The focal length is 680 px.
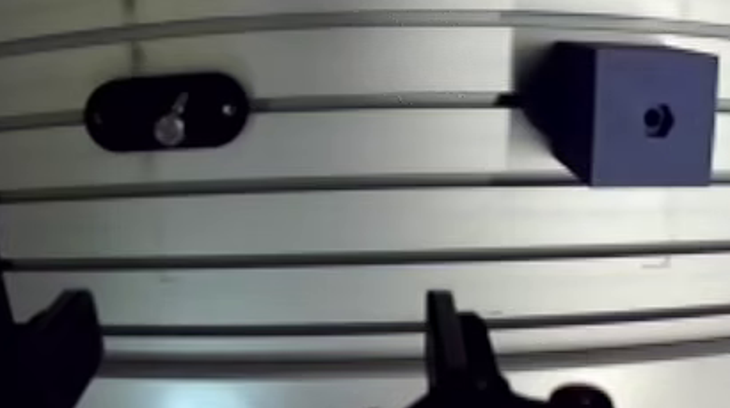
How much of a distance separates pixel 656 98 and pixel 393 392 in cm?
25.5

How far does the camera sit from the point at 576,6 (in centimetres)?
38.8

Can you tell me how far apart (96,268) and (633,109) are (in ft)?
1.160

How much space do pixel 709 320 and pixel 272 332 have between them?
1.036 feet

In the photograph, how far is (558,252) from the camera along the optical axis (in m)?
0.441

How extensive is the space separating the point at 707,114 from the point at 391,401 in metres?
0.275

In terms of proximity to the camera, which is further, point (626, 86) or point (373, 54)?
point (373, 54)

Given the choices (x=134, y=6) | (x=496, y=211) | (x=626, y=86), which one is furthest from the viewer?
(x=496, y=211)

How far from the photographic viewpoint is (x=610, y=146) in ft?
1.120

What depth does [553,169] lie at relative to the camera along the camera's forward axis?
419 mm

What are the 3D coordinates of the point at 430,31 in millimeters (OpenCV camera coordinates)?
(39, -103, 394)

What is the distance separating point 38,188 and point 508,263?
31.8cm

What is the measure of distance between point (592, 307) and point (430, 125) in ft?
0.555

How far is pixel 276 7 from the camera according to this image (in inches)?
15.32

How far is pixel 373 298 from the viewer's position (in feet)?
1.447

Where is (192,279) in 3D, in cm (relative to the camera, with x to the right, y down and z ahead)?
(-11.3, 4.9, 43.7)

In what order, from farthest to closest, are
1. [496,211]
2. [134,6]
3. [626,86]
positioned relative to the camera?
[496,211] > [134,6] > [626,86]

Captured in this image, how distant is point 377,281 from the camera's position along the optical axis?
438 millimetres

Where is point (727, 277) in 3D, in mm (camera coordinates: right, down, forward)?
(261, 51, 440)

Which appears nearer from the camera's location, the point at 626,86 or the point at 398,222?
the point at 626,86

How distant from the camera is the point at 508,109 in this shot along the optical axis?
0.407 m

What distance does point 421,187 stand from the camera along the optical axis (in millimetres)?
424
